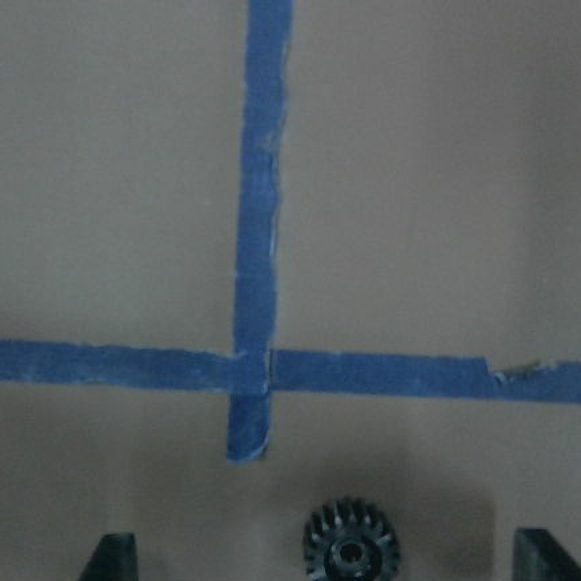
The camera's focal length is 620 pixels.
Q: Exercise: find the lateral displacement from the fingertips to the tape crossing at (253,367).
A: 1.7 centimeters left.
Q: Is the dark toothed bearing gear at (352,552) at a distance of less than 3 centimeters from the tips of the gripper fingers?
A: Yes.
